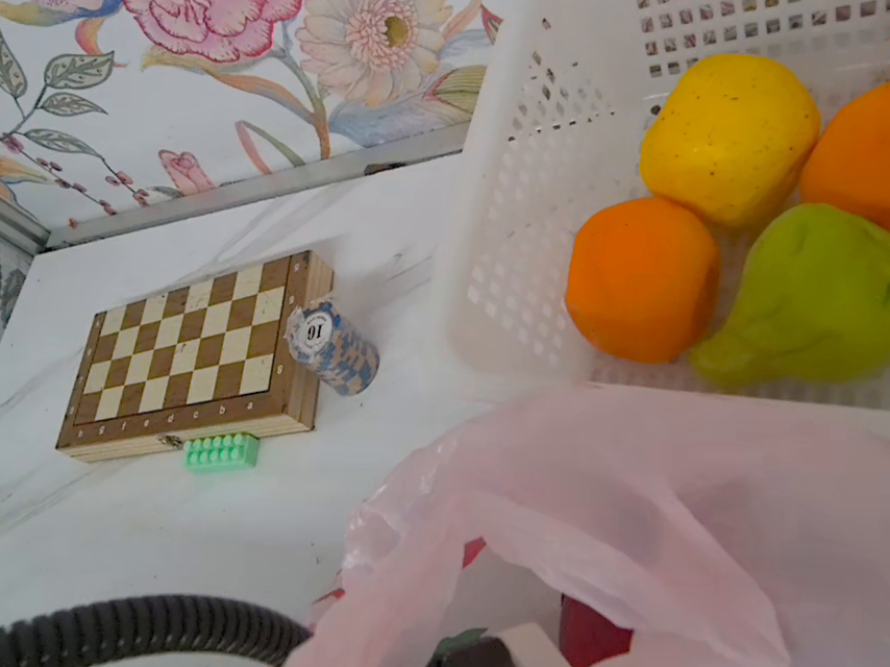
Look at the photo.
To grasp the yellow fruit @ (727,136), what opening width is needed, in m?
0.067
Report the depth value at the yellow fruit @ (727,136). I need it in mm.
313
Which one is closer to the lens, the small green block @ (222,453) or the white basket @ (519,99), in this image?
white basket
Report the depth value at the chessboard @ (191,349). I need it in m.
0.525
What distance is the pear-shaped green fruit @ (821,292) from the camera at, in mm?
269
